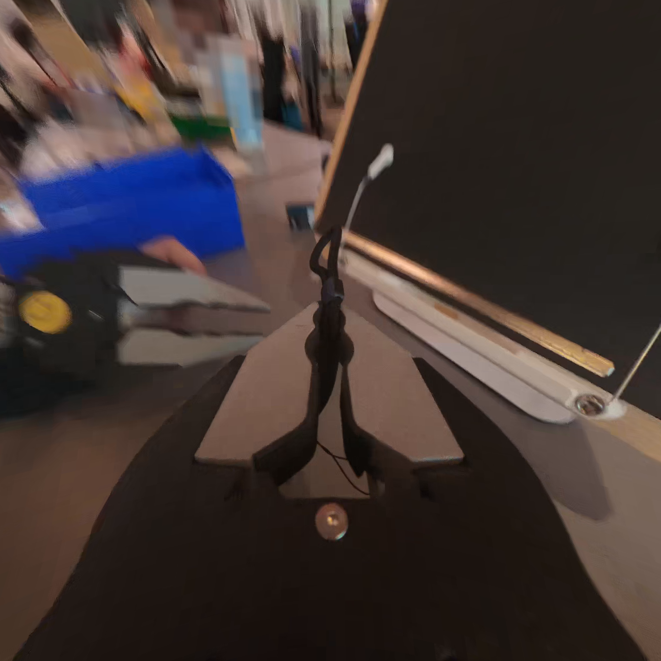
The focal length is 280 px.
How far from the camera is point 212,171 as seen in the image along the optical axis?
18.54 inches

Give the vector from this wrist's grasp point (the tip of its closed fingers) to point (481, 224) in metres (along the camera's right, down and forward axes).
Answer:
(0.101, -0.056, 0.032)

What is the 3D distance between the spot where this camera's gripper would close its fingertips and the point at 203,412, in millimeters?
92

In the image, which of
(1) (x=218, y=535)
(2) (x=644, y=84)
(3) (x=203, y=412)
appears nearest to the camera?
(1) (x=218, y=535)

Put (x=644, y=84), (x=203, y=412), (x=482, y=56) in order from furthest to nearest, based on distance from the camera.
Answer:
1. (x=482, y=56)
2. (x=644, y=84)
3. (x=203, y=412)

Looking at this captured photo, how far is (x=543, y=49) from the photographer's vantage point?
0.16 metres

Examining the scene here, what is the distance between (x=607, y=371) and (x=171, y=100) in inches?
46.46

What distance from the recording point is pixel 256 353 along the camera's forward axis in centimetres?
9.7

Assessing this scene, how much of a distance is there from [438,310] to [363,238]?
0.315 feet

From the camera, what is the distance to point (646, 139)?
13.5cm

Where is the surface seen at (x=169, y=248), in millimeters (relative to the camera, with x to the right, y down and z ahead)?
(-142, -72, 245)

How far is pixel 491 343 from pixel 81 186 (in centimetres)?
63.2

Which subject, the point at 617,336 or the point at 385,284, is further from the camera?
the point at 385,284

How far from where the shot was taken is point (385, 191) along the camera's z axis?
23.0 cm

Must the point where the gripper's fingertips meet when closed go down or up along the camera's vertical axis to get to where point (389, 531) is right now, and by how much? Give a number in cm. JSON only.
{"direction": "down", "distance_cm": 5.0}

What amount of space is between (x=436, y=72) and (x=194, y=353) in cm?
26.3

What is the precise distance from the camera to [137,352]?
19.4 centimetres

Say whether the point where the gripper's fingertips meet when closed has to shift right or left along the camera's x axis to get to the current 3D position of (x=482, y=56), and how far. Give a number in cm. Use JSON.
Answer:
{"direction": "right", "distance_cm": 9.7}

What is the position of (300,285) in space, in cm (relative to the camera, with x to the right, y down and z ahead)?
(-4.1, -6.1, 37.8)

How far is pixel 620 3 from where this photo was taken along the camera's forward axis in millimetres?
138

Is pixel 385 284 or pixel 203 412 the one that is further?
pixel 385 284

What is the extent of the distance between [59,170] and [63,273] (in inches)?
37.63

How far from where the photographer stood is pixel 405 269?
22.1cm

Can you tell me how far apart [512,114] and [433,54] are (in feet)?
0.26

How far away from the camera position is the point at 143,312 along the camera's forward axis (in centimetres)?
20.6

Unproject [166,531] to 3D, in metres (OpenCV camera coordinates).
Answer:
(-0.030, 0.037, 0.051)
